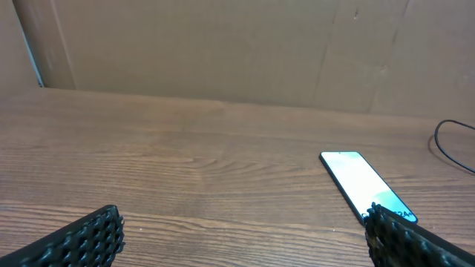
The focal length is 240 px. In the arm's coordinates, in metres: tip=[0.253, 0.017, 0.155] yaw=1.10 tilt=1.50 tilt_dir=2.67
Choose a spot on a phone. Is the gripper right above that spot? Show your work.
Phone: pixel (365, 189)
Where the gripper would land: below the picture
Gap right in the picture ≈ 0.198 m
Gap up in the picture ≈ 0.196 m
Picture right, in the arm's axes = (cos(yaw), sin(yaw)) = (cos(1.10), sin(1.10)) = (0.454, 0.891)
Picture up, in the arm's axes = (-sin(yaw), cos(yaw)) = (-0.891, 0.454)
Move = gap right · picture right + gap up · picture up = 0.198 · (0.454, 0.891) + 0.196 · (-0.891, 0.454) = (-0.085, 0.265) m
New position = tip + move = (0.253, 0.017) + (-0.085, 0.265) = (0.168, 0.282) m
Length of the move = √((-0.085)² + 0.265²) = 0.278 m
Lined up (within 0.02 m)? 0.278 ≥ 0.02, so no
